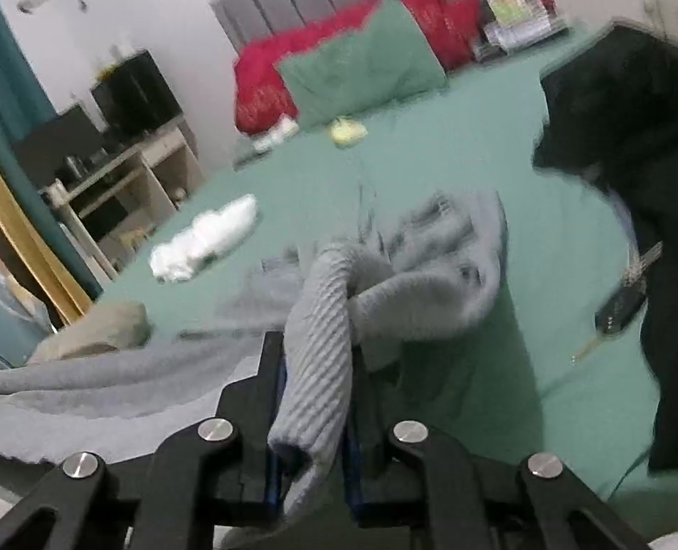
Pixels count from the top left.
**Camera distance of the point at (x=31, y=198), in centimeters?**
~159.9 cm.

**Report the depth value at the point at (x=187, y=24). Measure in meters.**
~1.943 m.

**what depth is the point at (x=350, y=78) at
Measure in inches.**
~54.3 in.

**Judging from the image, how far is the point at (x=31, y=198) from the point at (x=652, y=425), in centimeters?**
~212.4 cm.

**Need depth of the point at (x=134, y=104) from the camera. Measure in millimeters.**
~1998 mm.

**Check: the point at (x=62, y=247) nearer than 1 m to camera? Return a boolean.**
False

